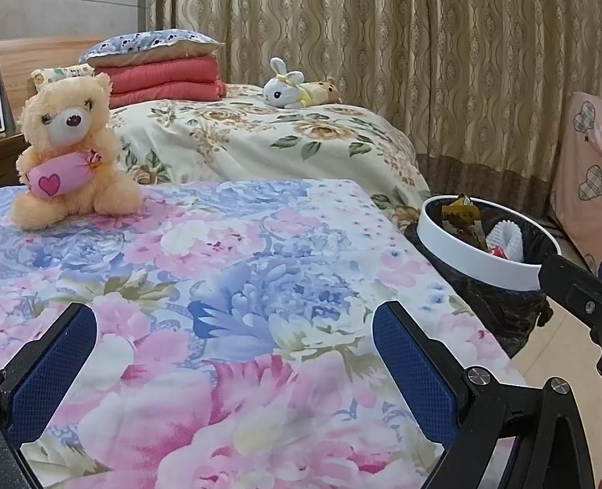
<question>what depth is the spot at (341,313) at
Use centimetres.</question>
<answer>28.5</answer>
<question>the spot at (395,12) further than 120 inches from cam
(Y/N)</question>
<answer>N</answer>
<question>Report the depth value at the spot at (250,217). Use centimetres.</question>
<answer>43.1</answer>
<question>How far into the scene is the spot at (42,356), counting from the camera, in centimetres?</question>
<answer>6.6</answer>
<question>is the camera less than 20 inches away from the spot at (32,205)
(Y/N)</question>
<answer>Y</answer>
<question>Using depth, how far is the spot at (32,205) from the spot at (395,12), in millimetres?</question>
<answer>1959</answer>
